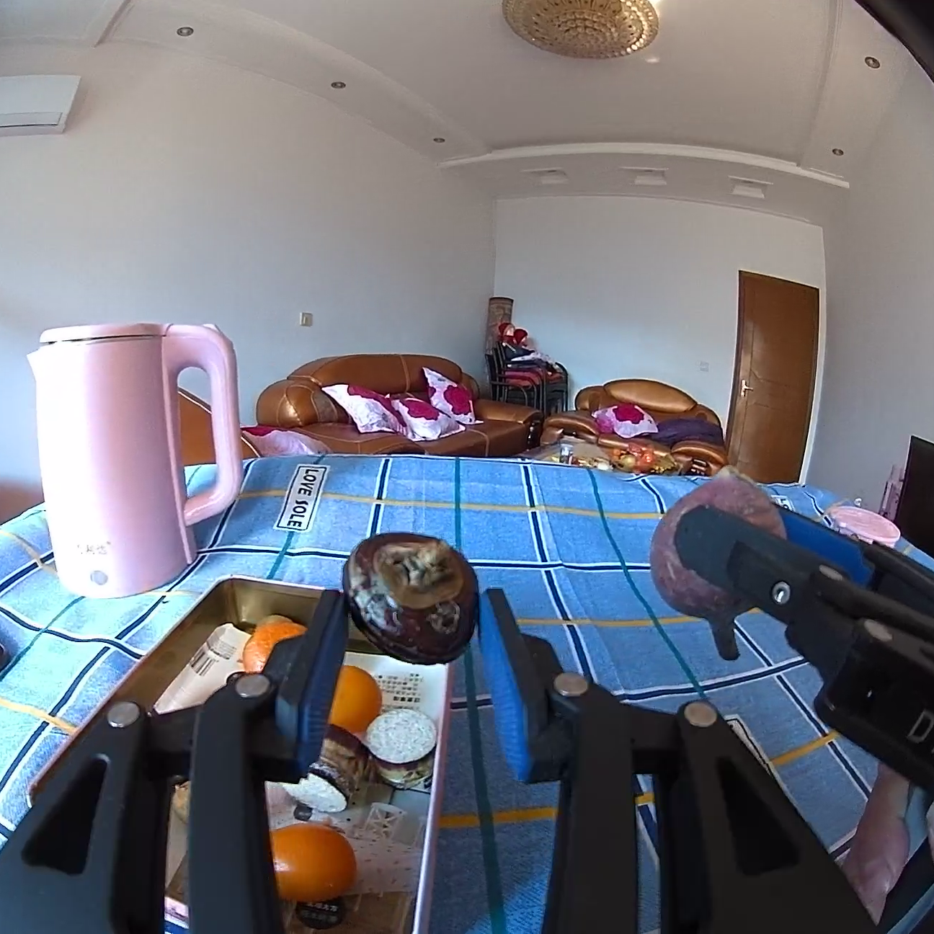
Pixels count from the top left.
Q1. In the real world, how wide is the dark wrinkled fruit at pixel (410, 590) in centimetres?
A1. 3.5

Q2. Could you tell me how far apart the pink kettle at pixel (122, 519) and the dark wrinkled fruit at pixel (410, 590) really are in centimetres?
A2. 28.6

